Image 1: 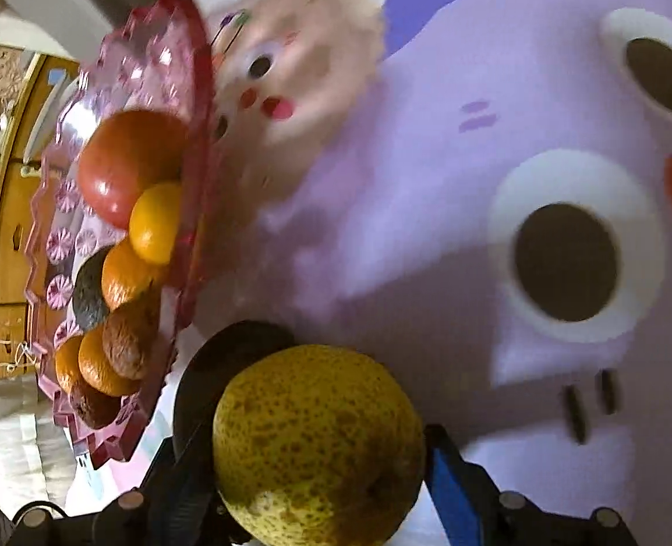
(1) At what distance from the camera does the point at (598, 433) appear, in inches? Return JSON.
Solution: {"answer_in": 3.5}
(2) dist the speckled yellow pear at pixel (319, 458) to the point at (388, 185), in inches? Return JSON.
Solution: {"answer_in": 4.1}
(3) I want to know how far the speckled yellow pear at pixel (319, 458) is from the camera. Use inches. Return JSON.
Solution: {"answer_in": 2.9}
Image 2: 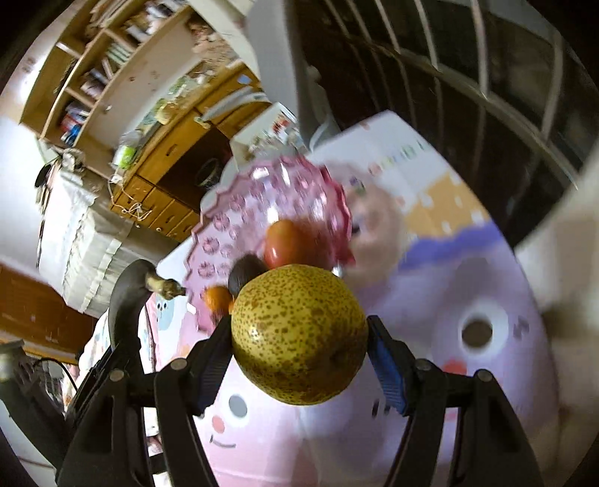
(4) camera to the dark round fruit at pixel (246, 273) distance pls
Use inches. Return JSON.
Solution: {"answer_in": 11.3}
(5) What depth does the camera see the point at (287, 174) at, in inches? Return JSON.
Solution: {"answer_in": 12.4}
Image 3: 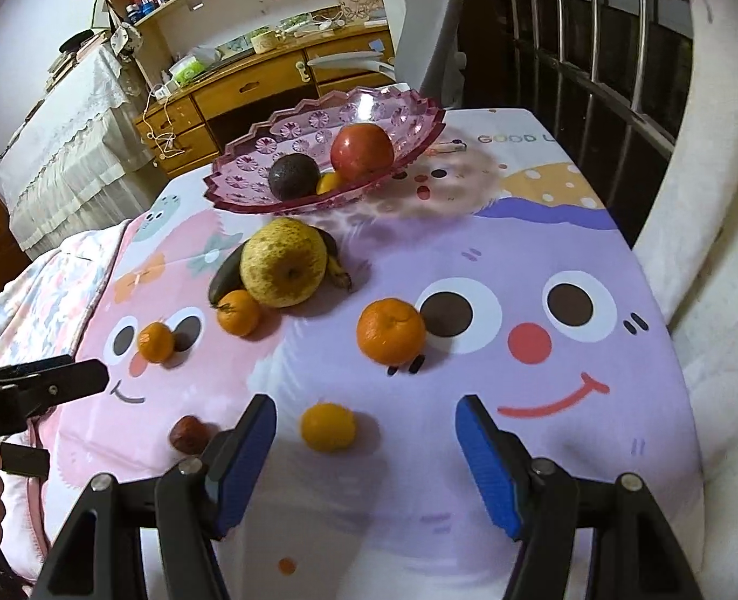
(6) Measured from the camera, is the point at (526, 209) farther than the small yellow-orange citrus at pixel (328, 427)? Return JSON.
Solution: {"answer": true}
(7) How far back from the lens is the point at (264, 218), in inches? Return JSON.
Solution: {"answer_in": 14.5}
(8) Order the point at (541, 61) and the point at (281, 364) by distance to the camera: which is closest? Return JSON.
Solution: {"answer": "point at (281, 364)"}
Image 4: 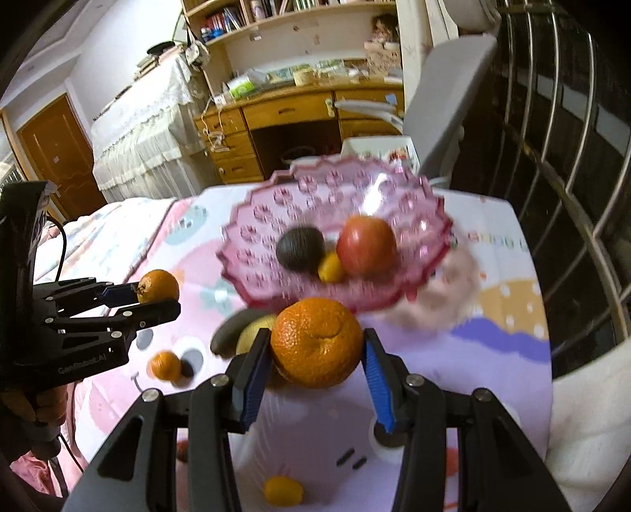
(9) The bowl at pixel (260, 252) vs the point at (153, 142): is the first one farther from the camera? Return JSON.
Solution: {"answer": false}
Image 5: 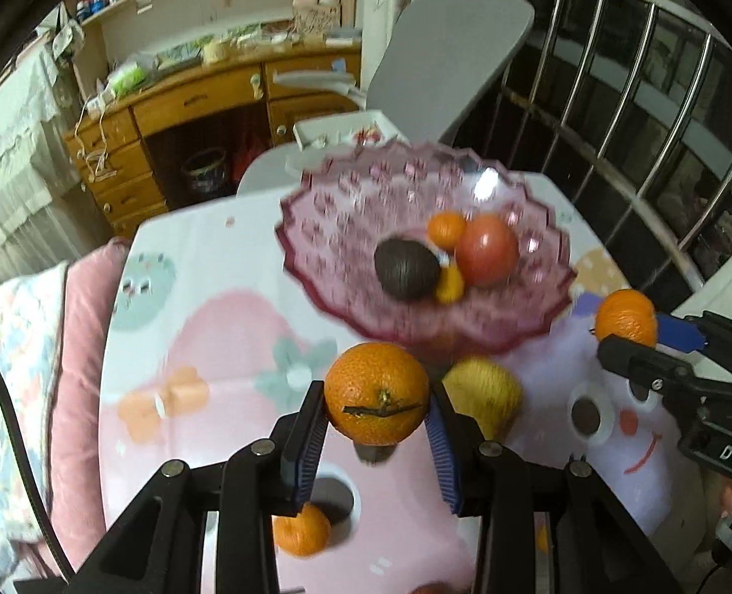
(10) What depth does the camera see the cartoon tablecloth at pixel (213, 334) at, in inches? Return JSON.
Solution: {"answer_in": 10.5}
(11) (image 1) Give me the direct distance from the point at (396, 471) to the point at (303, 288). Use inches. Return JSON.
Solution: {"answer_in": 3.6}
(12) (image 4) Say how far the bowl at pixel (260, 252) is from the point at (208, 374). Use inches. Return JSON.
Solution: {"answer_in": 6.5}
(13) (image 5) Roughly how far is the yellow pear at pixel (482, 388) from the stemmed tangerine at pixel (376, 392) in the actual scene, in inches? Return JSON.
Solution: {"answer_in": 4.2}
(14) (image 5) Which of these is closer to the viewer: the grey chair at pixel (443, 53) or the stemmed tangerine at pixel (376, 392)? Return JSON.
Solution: {"answer": "stemmed tangerine"}
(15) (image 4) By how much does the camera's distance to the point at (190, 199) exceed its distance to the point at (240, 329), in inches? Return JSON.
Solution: {"answer_in": 20.1}
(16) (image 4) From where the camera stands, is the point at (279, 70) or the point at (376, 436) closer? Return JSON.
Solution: {"answer": "point at (376, 436)"}
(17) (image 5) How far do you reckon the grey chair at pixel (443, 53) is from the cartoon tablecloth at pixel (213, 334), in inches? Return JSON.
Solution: {"answer_in": 24.7}
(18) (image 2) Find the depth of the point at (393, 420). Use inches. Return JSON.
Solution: {"answer_in": 7.6}
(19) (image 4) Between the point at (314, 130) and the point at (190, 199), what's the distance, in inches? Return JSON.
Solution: {"answer_in": 39.7}
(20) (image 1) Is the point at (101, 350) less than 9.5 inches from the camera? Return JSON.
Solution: {"answer": true}
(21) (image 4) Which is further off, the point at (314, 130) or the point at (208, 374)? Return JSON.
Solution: {"answer": "point at (314, 130)"}
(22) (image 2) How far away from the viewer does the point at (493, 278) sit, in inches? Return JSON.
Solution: {"answer_in": 7.4}
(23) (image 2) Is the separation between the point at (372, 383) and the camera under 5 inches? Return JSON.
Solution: {"answer": false}
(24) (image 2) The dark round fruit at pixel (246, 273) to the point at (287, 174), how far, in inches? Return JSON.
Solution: {"answer_in": 6.0}
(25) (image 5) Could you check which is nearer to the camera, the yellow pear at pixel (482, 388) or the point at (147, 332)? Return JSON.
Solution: {"answer": "yellow pear at pixel (482, 388)"}
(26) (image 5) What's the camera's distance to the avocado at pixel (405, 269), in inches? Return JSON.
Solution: {"answer_in": 9.6}
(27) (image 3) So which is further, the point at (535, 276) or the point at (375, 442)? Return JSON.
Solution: {"answer": "point at (535, 276)"}
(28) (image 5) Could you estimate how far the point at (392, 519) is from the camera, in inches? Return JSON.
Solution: {"answer_in": 7.2}
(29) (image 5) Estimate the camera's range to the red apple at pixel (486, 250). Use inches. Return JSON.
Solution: {"answer_in": 9.7}
